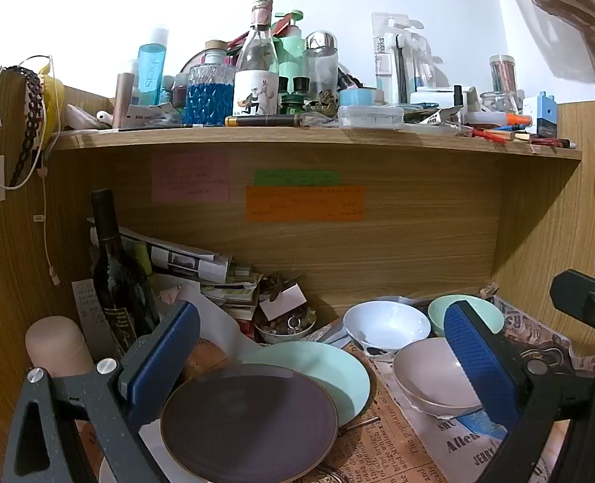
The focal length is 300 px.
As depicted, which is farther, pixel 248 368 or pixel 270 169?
pixel 270 169

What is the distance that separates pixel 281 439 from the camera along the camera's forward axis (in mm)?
272

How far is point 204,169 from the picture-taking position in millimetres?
485

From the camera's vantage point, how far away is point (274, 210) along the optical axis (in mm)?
514

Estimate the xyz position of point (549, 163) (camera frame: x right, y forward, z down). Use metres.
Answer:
(0.441, 0.371, -0.129)

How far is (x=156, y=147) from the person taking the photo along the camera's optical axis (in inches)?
18.37

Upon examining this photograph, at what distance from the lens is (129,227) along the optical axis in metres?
0.50

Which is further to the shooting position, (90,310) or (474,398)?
(90,310)

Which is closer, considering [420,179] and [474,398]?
[474,398]

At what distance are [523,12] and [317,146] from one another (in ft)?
1.88

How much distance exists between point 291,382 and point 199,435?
138 mm

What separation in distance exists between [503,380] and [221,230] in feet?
1.64

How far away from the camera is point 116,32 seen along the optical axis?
0.39 metres

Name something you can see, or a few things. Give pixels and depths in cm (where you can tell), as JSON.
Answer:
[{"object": "mint plate", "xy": [323, 380]}, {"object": "purple plate", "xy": [250, 426], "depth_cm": 29.6}]

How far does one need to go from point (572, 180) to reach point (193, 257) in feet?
1.97

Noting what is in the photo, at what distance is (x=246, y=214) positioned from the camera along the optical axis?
513 mm

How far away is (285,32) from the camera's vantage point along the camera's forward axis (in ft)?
1.22

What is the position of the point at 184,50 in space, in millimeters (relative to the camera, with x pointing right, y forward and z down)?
(-211, 422, -332)
